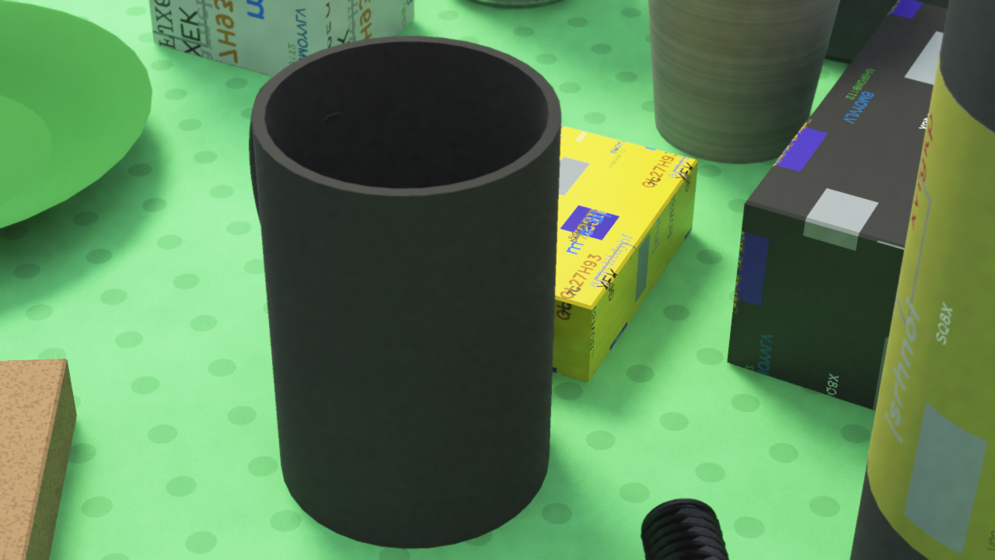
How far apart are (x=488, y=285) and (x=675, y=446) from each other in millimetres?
102

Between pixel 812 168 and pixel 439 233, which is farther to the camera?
pixel 812 168

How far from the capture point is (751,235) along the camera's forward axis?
49.3cm

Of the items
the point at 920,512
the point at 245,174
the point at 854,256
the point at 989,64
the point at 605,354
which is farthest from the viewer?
the point at 245,174

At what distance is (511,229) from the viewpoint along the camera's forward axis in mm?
413

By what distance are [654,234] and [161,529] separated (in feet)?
0.563

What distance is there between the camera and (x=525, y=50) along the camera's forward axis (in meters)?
0.672

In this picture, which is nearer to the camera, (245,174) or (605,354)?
(605,354)

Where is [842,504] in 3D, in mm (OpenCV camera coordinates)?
(92, 60, 475)

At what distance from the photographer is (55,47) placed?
0.639 meters

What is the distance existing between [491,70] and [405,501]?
11.1 cm

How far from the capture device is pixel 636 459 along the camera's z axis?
48.9 cm

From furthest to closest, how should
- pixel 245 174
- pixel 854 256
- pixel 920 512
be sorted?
pixel 245 174, pixel 854 256, pixel 920 512

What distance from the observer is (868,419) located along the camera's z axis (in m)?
0.503

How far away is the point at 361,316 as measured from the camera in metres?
0.417

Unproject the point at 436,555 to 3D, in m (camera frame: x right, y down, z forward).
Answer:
(-0.016, 0.071, 0.458)

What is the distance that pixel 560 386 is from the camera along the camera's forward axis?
51.4 cm

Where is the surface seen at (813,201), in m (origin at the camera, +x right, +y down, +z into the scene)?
(0.087, -0.021, 0.488)

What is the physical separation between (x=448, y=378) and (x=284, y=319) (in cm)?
4.4

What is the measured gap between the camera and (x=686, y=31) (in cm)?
58.2

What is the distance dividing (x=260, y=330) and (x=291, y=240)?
0.122 m

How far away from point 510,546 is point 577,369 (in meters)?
0.070

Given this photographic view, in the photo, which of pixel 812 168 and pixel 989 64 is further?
pixel 812 168
